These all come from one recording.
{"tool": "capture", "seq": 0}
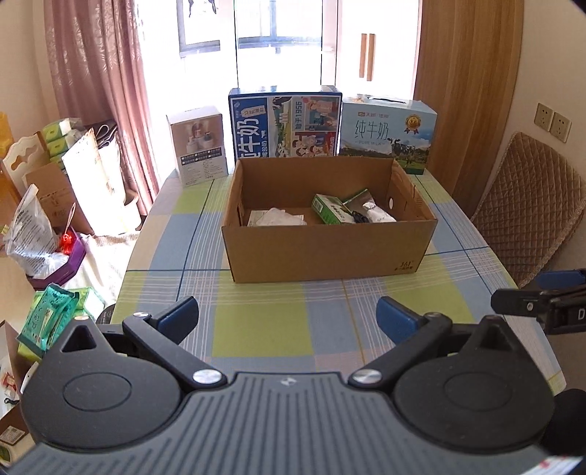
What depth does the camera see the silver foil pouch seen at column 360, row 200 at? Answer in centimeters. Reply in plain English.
Seen from the camera, the silver foil pouch seen at column 360, row 200 lies at a depth of 55.5 cm.
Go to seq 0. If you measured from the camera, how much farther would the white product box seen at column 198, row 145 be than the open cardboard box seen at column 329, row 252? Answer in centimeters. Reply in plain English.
Measured from the camera, the white product box seen at column 198, row 145 sits behind the open cardboard box seen at column 329, row 252 by 20.0 cm.
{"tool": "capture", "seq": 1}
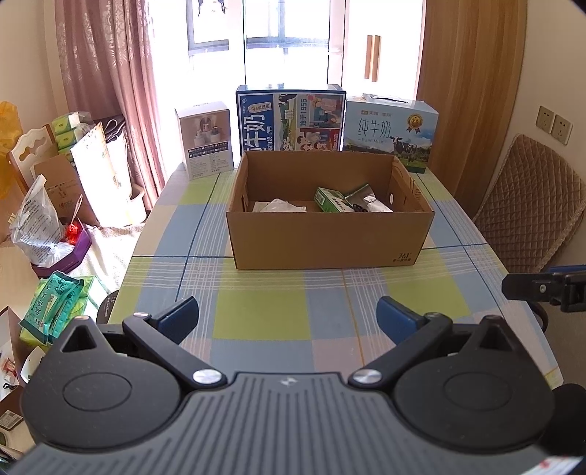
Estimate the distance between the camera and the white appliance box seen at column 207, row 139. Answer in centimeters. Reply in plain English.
Relative to the camera, the white appliance box seen at column 207, row 139 sits at a depth of 64.0 cm.
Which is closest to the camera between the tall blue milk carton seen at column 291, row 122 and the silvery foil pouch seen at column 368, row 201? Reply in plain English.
Of the tall blue milk carton seen at column 291, row 122 and the silvery foil pouch seen at column 368, row 201, the lower depth value goes to the silvery foil pouch.
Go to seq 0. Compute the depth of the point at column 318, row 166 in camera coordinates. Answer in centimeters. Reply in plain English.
The camera is separated from the point at column 318, row 166 by 54.8 cm.
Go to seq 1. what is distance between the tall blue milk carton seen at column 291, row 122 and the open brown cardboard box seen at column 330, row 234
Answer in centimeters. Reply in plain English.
The estimated distance from the open brown cardboard box seen at column 330, row 234 to the tall blue milk carton seen at column 291, row 122 is 38.3 cm.
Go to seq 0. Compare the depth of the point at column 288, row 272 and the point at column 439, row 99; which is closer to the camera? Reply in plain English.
Measured from the camera, the closer of the point at column 288, row 272 and the point at column 439, row 99 is the point at column 288, row 272.
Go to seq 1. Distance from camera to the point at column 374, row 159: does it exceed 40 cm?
Yes.
